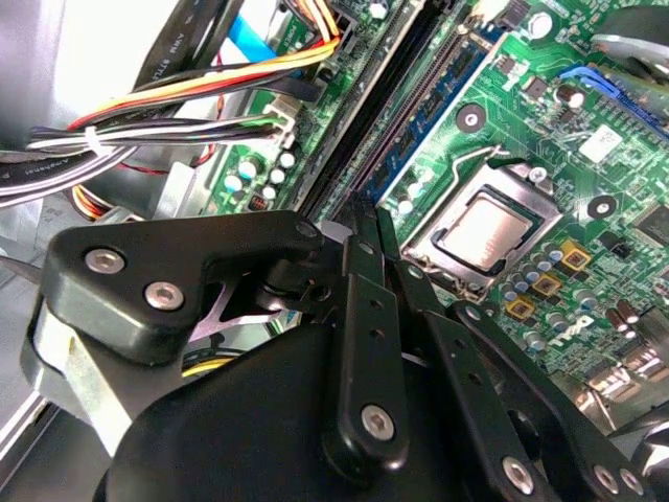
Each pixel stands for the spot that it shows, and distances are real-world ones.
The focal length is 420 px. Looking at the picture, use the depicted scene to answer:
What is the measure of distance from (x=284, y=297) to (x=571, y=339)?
189mm

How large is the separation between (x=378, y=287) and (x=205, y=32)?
86mm

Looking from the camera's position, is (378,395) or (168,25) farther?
(168,25)

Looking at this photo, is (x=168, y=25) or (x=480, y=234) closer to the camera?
(x=168, y=25)

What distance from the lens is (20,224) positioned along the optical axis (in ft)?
0.527

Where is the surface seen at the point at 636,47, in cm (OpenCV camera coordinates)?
(7.9, -5.2, 10.7)

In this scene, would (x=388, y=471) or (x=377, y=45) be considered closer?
(x=388, y=471)

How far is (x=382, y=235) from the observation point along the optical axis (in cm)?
14.9

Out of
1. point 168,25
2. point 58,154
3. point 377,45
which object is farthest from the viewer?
point 377,45

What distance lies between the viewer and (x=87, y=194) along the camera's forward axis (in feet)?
0.585

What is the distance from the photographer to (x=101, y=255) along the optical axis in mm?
76

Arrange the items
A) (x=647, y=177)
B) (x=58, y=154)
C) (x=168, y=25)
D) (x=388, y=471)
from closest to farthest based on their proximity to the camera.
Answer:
1. (x=388, y=471)
2. (x=168, y=25)
3. (x=58, y=154)
4. (x=647, y=177)

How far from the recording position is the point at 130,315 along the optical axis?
69mm

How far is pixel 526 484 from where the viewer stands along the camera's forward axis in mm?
66

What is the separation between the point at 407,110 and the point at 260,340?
16.7cm

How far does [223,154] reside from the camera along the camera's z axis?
0.193m

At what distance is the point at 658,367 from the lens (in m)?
0.219

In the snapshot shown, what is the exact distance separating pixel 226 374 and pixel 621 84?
0.149 m

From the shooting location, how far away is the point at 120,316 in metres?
0.069

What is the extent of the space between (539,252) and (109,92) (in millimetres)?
215

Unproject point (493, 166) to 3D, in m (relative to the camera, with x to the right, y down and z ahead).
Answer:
(0.068, -0.034, 0.176)

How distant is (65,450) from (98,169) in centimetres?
15.6

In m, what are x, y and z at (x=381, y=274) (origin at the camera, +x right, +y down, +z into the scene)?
(0.013, 0.008, 0.117)
